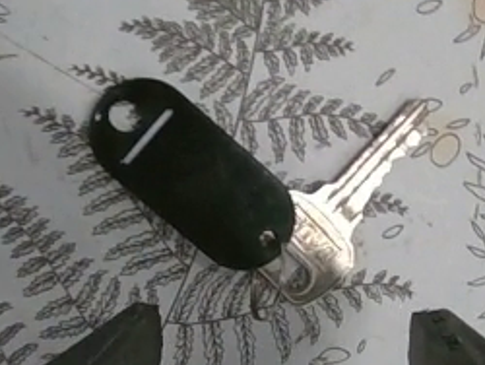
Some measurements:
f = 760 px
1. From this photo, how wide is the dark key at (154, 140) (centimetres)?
2.2cm
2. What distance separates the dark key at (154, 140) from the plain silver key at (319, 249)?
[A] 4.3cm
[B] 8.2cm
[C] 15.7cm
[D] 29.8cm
A
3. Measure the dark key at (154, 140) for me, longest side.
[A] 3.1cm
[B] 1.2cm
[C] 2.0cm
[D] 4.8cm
D
